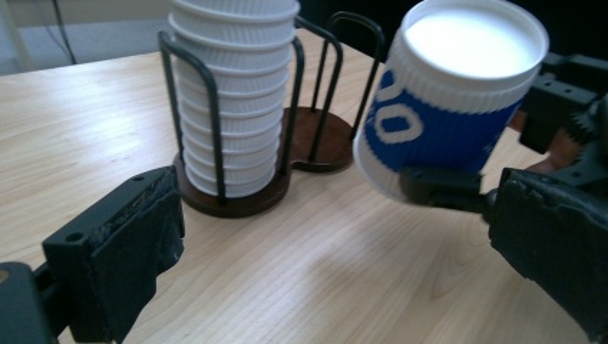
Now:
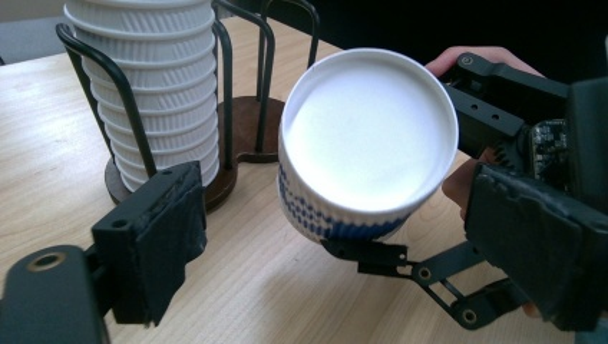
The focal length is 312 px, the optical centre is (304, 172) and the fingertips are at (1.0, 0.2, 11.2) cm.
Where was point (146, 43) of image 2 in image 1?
[237, 53]
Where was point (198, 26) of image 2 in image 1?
[282, 40]
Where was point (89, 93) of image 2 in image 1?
[173, 93]
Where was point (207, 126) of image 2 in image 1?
[272, 132]
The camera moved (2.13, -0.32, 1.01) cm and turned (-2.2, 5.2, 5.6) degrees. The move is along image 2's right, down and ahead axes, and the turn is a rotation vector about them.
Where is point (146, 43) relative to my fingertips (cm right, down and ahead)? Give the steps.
Same point in image 1: (237, 53)
Lens distortion: small
Without the rotation = (237, 53) rotated by (2.2, -5.2, -5.6) degrees = (193, 45)
Parallax in x = 193 − 146 = 47 px
Pixels from centre = 193 − 304 = -111 px
Depth = (focal length × move right − pixels from centre × move ahead) ÷ parallax = (312 × 2.13 − (-111) × 1.01) ÷ 47 = (664.56 − (-112.11)) ÷ 47 = 776.67 ÷ 47 = 16.5 cm
Right of the camera = (x − centre x) × depth ÷ focal length = (146 − 304) × 16.5 ÷ 312 = -8.4 cm
Down from the camera = (y − centre y) × depth ÷ focal length = (43 − 172) × 16.5 ÷ 312 = -6.8 cm
From the fingertips = (right, down, depth) − fingertips = (-8.4, -6.8, 16.5) − (1.0, 0.2, 11.2) = (-9.4, -7.0, 5.3) cm
Would the fingertips close on that exact spot? no
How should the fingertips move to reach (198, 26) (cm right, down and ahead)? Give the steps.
Same point in image 1: (282, 40)
Lens distortion: small
Without the rotation = (282, 40) rotated by (2.2, -5.2, -5.6) degrees = (239, 28)
Parallax in x = 239 − 198 = 41 px
Pixels from centre = 239 − 304 = -65 px
Depth = (focal length × move right − pixels from centre × move ahead) ÷ parallax = (312 × 2.13 − (-65) × 1.01) ÷ 41 = (664.56 − (-65.65)) ÷ 41 = 730.21 ÷ 41 = 17.8 cm
Right of the camera = (x − centre x) × depth ÷ focal length = (198 − 304) × 17.8 ÷ 312 = -6.0 cm
Down from the camera = (y − centre y) × depth ÷ focal length = (26 − 172) × 17.8 ÷ 312 = -8.3 cm
From the fingertips = (right, down, depth) − fingertips = (-6.0, -8.3, 17.8) − (1.0, 0.2, 11.2) = (-7.0, -8.5, 6.6) cm
Would the fingertips close on that exact spot? no
